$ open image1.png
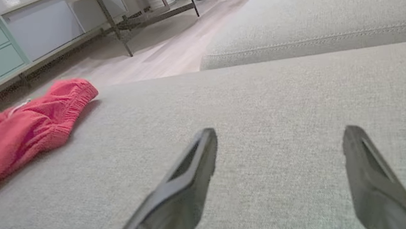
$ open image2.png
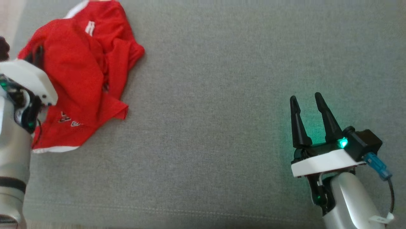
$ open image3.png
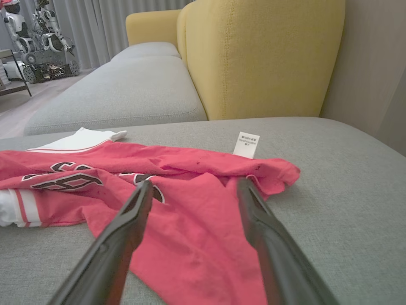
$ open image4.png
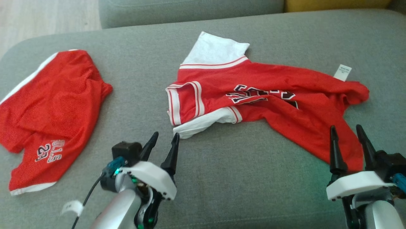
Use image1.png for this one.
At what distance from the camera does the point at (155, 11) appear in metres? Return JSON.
{"answer_m": 3.399}
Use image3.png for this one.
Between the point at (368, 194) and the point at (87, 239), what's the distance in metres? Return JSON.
{"answer_m": 0.318}
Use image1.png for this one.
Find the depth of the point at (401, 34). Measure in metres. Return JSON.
{"answer_m": 0.429}
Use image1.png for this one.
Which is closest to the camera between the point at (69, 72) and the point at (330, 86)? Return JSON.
{"answer": "point at (330, 86)"}
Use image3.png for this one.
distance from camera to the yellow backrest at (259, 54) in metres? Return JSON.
{"answer_m": 0.504}
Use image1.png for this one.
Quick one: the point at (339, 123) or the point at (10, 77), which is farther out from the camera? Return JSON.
{"answer": "point at (10, 77)"}
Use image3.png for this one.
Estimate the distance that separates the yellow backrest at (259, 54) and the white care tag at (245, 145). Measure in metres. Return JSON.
{"answer_m": 0.327}
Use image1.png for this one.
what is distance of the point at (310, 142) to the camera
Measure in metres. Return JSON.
{"answer_m": 0.207}
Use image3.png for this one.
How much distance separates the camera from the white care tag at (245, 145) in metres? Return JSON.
{"answer_m": 0.270}
